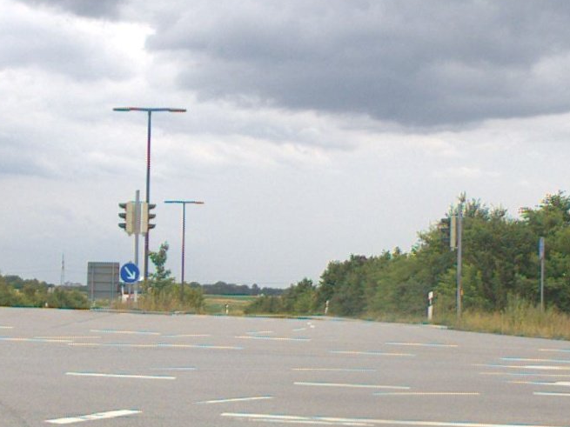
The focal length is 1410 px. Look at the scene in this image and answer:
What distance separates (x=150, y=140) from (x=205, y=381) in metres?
32.1

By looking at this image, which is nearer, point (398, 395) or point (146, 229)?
point (398, 395)

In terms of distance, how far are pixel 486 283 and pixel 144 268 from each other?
1364cm

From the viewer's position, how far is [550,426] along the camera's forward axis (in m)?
13.9

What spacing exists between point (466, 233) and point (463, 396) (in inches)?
1384

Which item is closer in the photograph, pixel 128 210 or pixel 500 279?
pixel 128 210

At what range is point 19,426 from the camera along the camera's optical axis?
1230 centimetres

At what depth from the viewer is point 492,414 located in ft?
48.6

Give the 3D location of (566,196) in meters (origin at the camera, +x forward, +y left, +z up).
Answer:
(51.23, -10.18, 0.58)

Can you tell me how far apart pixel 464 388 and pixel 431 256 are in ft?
123

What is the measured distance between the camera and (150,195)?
161ft

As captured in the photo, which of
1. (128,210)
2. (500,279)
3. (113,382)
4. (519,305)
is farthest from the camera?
(500,279)

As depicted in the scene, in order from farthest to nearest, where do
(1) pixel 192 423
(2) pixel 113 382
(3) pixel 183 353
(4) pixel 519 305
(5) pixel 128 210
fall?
1. (5) pixel 128 210
2. (4) pixel 519 305
3. (3) pixel 183 353
4. (2) pixel 113 382
5. (1) pixel 192 423

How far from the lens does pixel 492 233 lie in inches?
1945

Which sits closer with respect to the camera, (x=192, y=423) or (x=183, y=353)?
(x=192, y=423)

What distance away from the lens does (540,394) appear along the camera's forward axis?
57.2 ft

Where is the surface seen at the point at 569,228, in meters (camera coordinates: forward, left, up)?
(47.79, -9.60, -0.48)

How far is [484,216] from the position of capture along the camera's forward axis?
60.6 m

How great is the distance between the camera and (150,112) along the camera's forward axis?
4899 cm

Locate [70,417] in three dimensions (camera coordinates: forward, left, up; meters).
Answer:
(13.15, 2.02, -1.84)

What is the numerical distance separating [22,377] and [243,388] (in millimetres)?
2730

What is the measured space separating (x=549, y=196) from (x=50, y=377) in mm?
35827

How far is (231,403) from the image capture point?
15.0m
